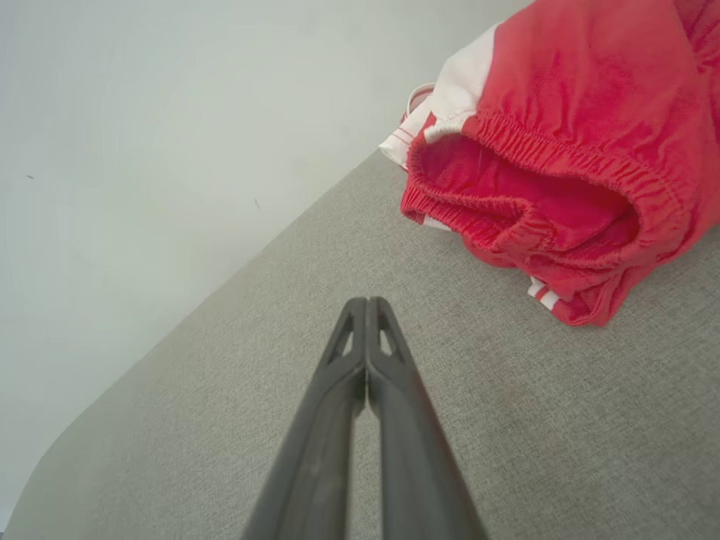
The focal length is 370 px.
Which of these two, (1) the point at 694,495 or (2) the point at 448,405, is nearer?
(1) the point at 694,495

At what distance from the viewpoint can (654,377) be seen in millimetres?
132

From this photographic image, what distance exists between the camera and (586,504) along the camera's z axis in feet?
0.406

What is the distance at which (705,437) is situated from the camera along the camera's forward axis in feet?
0.373

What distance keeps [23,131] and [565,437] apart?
25.33 inches

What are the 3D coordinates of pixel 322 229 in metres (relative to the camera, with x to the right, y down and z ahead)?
(-0.036, -0.039, 0.359)

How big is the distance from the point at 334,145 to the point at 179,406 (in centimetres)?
38.8

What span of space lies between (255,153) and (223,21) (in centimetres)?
15.9

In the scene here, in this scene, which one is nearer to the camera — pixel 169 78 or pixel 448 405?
pixel 448 405

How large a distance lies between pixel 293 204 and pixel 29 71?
34.7cm

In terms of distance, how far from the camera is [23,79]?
42.8 centimetres

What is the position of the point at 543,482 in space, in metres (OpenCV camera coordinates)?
(0.070, 0.082, 0.135)

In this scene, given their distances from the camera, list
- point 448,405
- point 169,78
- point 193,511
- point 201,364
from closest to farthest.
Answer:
point 448,405 < point 193,511 < point 201,364 < point 169,78

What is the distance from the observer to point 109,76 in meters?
0.442

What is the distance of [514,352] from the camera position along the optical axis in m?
0.168

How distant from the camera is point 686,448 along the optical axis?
0.115 metres

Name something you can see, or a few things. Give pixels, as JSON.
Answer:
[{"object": "garment", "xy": [574, 113]}]

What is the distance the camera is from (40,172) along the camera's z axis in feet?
1.613
